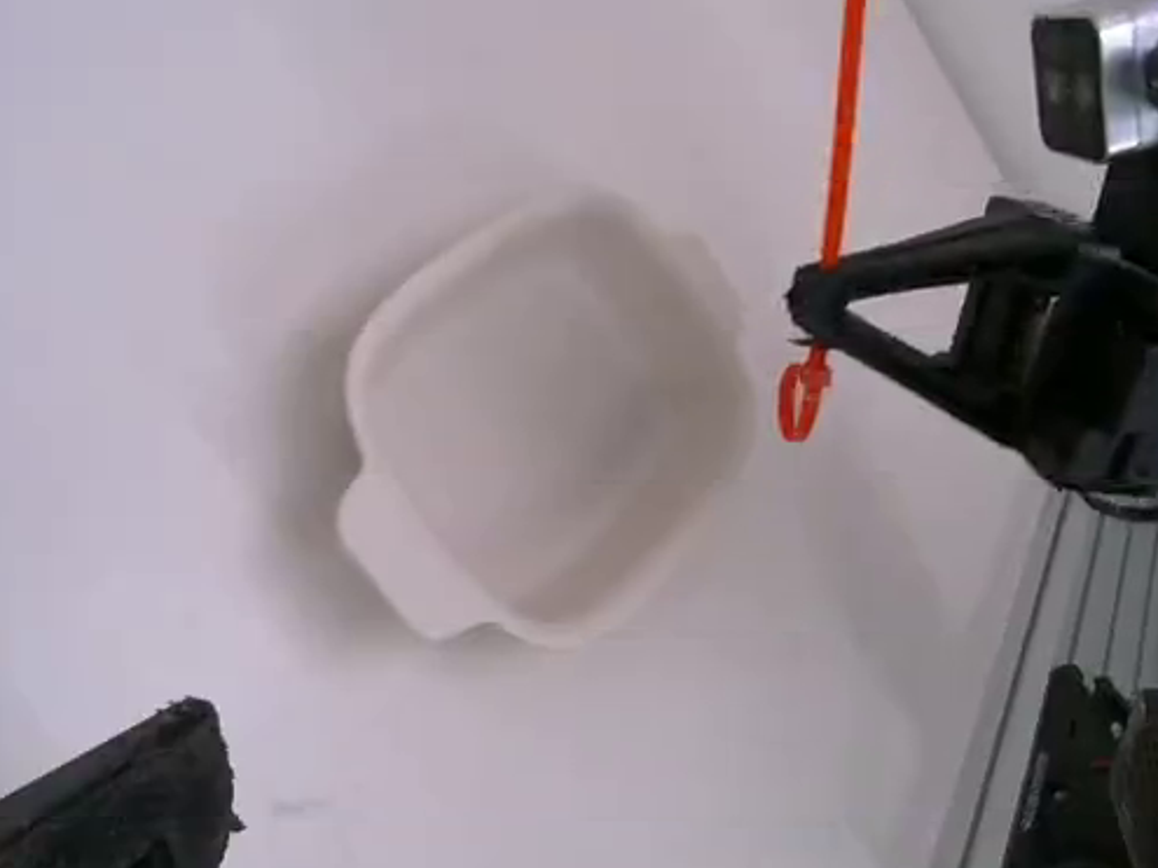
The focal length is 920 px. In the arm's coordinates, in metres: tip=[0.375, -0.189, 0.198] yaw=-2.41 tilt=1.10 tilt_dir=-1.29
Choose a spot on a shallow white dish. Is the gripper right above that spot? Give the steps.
Shallow white dish: at (548, 387)
Where the gripper would land: (137, 830)
Gap right in the picture ≈ 0.122 m
Gap up in the picture ≈ 0.182 m
Picture right, in the arm's axes = (cos(yaw), sin(yaw)) = (cos(-2.41), sin(-2.41)) = (-0.744, -0.668)
Picture up, in the arm's axes = (-sin(yaw), cos(yaw)) = (0.668, -0.744)
Move = gap right × picture right + gap up × picture up = 0.122 × (-0.744, -0.668) + 0.182 × (0.668, -0.744) = (0.031, -0.217) m
Target = tip + move = (0.375, -0.189) + (0.031, -0.217) = (0.406, -0.406) m
Distance to move = √(0.031² + (-0.217)²) = 0.219 m
Lined up (within 0.02 m)? 0.219 ≥ 0.02, so no
